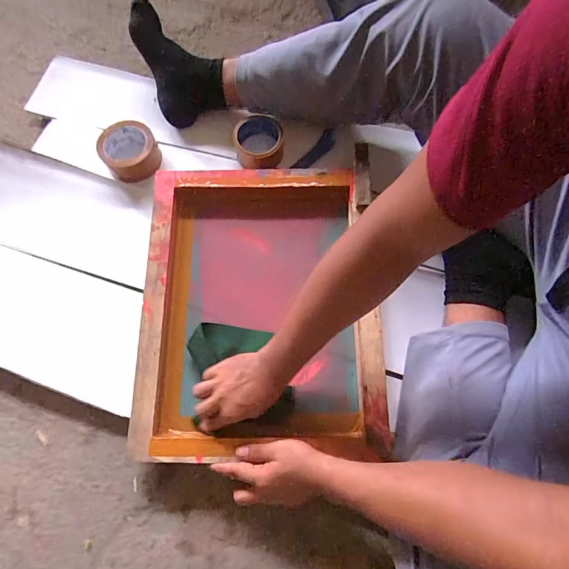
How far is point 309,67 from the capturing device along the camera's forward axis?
0.600 metres

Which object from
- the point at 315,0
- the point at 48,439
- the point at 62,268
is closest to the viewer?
the point at 48,439

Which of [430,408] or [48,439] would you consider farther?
[48,439]

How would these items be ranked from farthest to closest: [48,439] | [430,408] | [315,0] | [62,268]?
[315,0] → [62,268] → [48,439] → [430,408]

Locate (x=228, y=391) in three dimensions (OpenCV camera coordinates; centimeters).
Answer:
(-7.7, 14.5, 51.1)

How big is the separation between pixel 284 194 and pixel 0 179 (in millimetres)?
517

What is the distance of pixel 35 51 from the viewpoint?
2.602 feet

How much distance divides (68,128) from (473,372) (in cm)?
82.5

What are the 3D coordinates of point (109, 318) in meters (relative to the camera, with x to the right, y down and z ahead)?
(-0.292, 0.057, 0.627)

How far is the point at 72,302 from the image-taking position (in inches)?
24.96

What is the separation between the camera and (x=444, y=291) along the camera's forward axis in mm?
602

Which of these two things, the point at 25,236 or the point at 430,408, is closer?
the point at 430,408

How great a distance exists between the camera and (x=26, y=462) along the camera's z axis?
22.71 inches

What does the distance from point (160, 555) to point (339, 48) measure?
795 mm

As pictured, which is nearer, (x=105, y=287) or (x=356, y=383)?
(x=356, y=383)

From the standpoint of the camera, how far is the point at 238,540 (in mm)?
550

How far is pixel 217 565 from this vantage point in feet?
1.762

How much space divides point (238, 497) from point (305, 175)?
507 mm

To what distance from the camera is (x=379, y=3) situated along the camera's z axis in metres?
0.532

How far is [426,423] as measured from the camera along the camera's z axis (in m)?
0.518

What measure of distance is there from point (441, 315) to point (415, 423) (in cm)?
17.7

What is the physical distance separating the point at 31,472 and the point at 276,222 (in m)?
0.549

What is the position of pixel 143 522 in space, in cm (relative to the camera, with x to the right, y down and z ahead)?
(-20.7, 34.9, 55.1)
